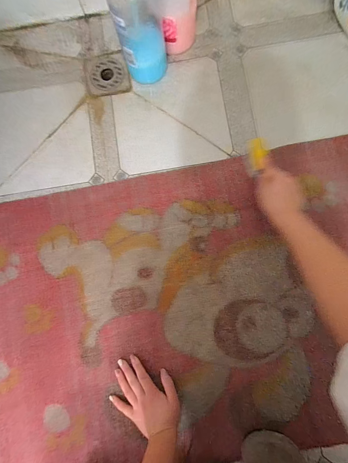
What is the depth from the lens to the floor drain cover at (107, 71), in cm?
49.7
